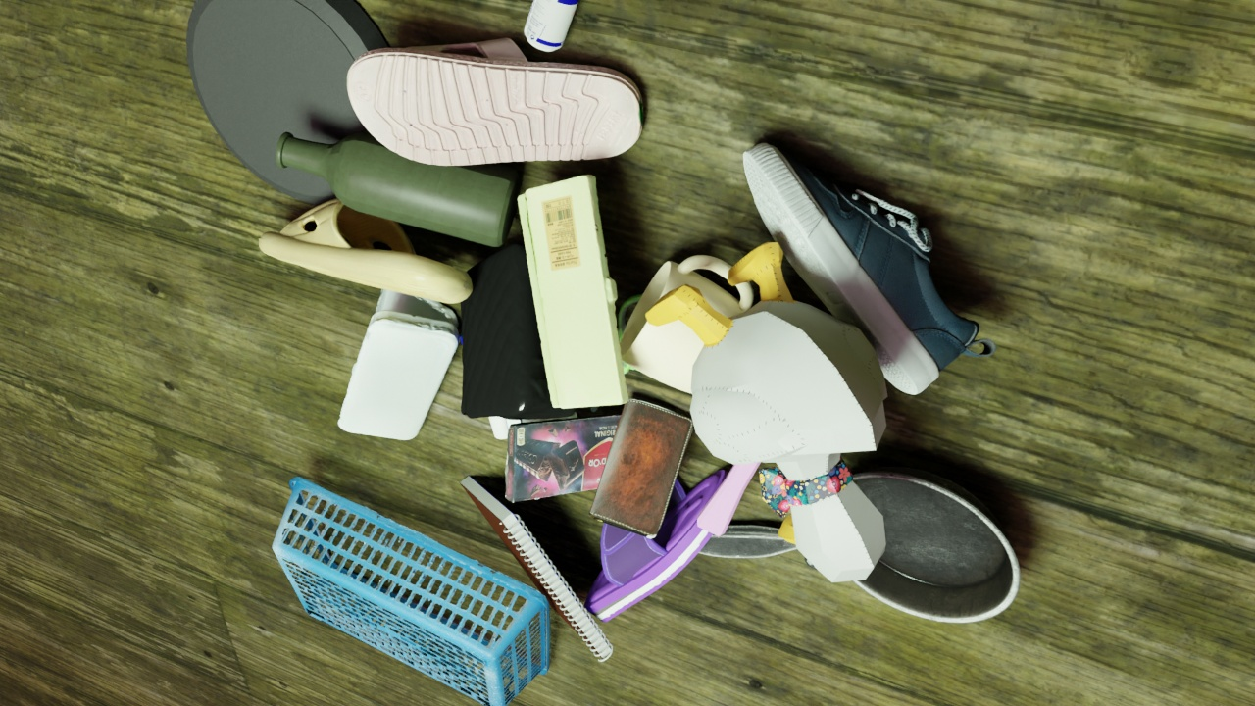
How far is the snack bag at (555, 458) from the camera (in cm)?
87.7
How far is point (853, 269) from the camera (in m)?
0.64
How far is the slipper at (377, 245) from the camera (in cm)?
85.9
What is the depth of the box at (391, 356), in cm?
96.9
